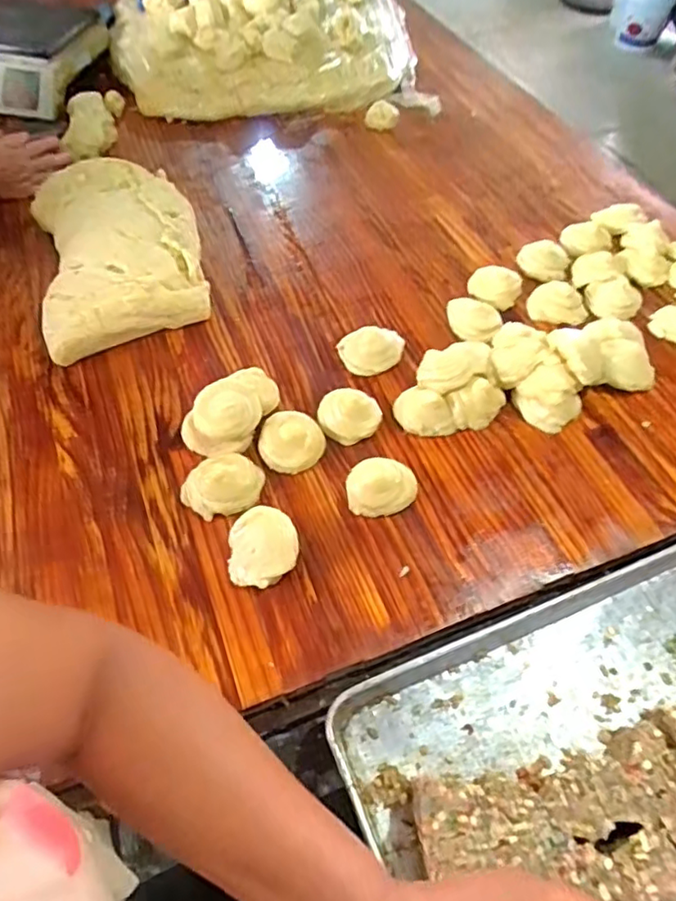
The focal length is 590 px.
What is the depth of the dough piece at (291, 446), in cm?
73.1
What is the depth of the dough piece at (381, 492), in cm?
69.2
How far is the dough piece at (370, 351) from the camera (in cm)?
82.9
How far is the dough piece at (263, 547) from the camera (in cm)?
63.6
